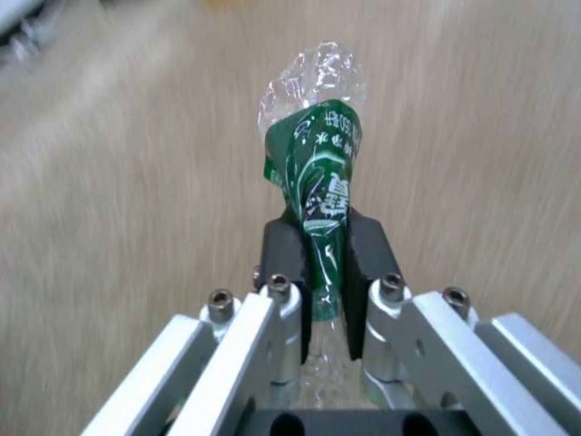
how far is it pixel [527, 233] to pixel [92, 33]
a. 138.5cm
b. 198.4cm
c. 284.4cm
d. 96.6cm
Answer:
d
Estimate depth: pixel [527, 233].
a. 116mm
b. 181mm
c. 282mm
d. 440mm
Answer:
b
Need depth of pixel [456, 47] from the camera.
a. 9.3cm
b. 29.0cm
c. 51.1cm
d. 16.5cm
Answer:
b
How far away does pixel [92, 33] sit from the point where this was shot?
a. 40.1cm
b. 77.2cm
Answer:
b
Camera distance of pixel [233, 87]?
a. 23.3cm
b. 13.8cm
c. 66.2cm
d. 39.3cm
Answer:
d
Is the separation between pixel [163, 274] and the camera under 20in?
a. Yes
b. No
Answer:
a
